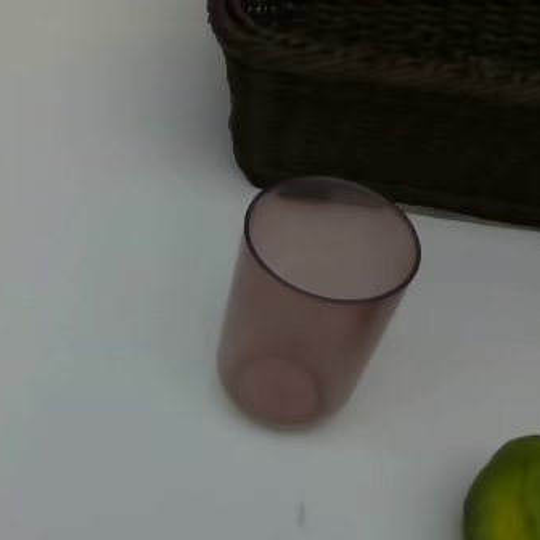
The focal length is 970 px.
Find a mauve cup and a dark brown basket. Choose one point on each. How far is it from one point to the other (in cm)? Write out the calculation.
Mauve cup: pixel (328, 261), depth: about 40.6 cm
Dark brown basket: pixel (510, 111), depth: about 45.8 cm
Offset across the image: about 12.0 cm
Depth offset = 45.8 - 40.6 = 5.2 cm
Straight-line distance = sqrt(offset across the image^2 + depth offset^2) = sqrt(12.0^2 + 5.2^2) = 13.1 cm
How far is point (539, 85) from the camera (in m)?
0.445
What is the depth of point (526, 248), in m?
0.523
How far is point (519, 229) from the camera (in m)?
0.530
